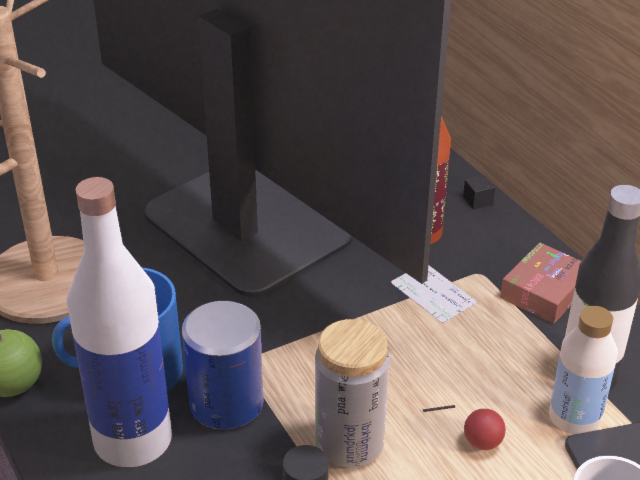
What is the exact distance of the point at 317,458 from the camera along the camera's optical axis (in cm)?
102.6

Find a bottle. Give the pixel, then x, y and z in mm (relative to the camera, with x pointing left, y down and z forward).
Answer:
(584, 373), at (-246, 124, 1047)

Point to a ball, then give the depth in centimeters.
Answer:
(484, 429), 105.8 centimeters

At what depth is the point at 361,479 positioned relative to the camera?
105.6cm

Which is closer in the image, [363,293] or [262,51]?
[262,51]

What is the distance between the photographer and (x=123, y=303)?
948 millimetres

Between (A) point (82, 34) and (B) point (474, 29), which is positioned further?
(A) point (82, 34)

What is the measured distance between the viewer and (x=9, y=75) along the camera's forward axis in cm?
108.7

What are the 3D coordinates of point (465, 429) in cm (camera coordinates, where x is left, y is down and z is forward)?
(-13.9, 18.1, 107.3)

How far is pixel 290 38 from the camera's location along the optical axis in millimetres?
1113

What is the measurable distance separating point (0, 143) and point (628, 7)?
0.814m

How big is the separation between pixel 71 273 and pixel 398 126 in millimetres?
439

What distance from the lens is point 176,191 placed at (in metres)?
1.389

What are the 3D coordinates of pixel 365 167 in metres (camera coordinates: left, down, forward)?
(-0.045, -0.072, 1.110)

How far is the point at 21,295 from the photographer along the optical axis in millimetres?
1233

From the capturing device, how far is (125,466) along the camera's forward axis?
1066 millimetres

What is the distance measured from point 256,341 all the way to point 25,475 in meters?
0.252

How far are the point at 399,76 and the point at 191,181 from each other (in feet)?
1.521

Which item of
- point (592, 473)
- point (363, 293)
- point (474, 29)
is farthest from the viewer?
point (474, 29)
